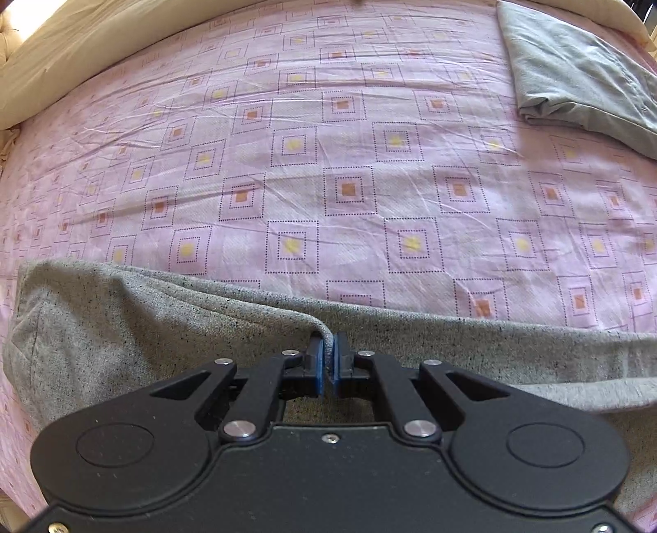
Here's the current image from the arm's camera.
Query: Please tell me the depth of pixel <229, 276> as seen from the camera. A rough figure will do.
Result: 21 centimetres
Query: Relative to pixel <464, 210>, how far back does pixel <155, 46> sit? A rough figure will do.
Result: 15 centimetres
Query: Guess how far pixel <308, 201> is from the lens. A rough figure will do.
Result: 22 centimetres
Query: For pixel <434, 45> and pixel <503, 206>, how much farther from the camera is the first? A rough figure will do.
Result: 6 centimetres
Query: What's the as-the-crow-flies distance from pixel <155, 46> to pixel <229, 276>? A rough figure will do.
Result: 47 centimetres
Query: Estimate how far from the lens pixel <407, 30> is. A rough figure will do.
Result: 27 centimetres
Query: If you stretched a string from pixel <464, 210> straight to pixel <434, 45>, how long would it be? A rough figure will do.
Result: 21 centimetres
